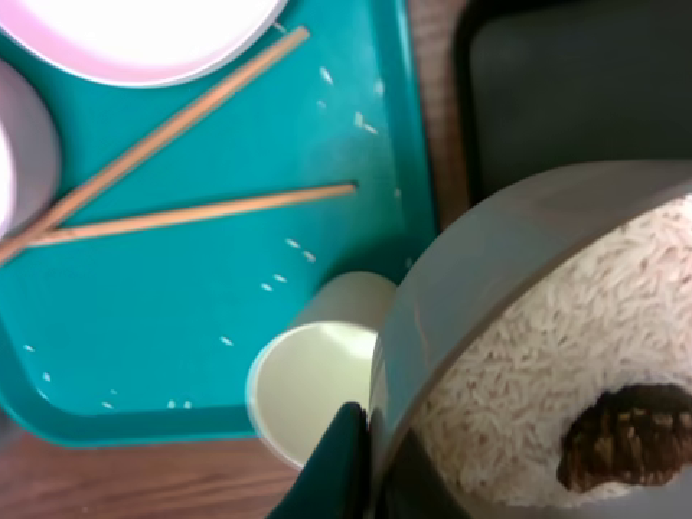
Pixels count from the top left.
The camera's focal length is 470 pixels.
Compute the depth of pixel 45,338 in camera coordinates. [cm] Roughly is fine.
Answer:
32 cm
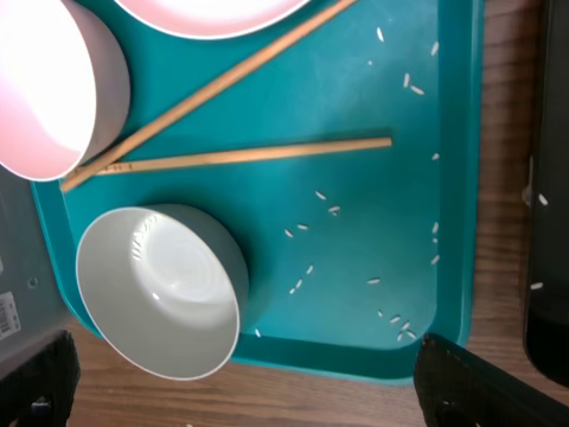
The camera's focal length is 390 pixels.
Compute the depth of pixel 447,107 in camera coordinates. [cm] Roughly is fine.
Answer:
20 cm
